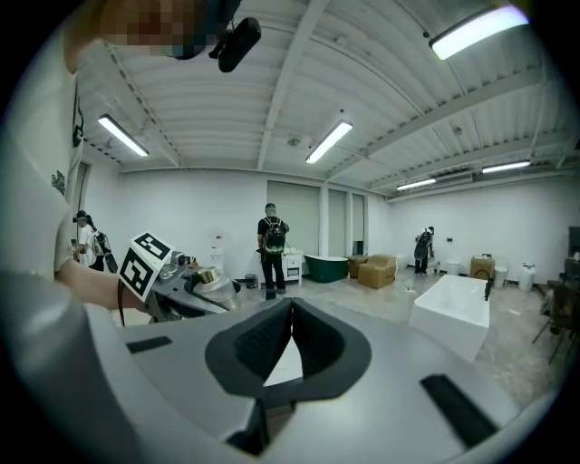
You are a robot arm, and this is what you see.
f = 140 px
Prompt: Depth ordering question: the surface at (x=209, y=127) in front of the surface at (x=226, y=209) relative to the camera? Reply YES or NO.
Response: YES

Prompt: Depth ordering question: the surface at (x=358, y=263) in front of the surface at (x=221, y=261) relative to the camera? Reply YES or NO.
Response: NO

Prompt: Please estimate how far the surface at (x=226, y=209) lies from the surface at (x=260, y=195).
Response: approx. 0.95 m

